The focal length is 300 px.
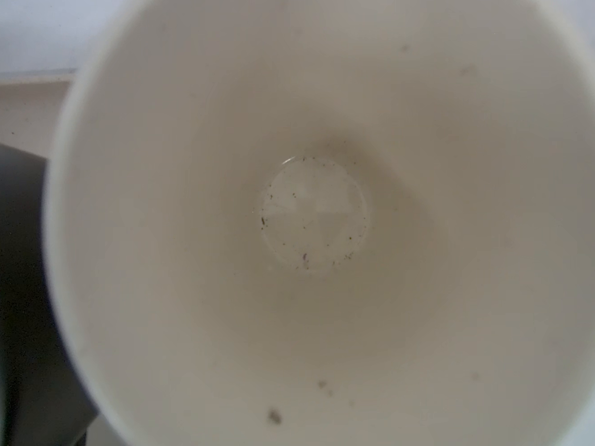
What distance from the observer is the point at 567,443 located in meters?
0.14

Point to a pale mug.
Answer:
(309, 215)

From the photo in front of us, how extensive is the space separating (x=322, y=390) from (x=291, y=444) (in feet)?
0.05

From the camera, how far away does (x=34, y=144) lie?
150 mm

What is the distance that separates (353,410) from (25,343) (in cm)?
5.7

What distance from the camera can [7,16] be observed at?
0.15m

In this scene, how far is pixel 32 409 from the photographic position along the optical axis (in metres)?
0.05

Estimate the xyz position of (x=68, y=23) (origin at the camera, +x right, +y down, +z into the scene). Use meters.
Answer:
(-0.115, -0.094, 0.151)

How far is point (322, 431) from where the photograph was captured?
0.06 metres

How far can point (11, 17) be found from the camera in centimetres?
15.2

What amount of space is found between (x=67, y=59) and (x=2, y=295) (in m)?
0.15

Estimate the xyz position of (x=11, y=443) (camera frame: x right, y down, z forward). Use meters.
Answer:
(-0.043, 0.031, 0.048)

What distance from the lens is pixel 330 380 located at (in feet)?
0.23

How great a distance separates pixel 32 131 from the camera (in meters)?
0.15
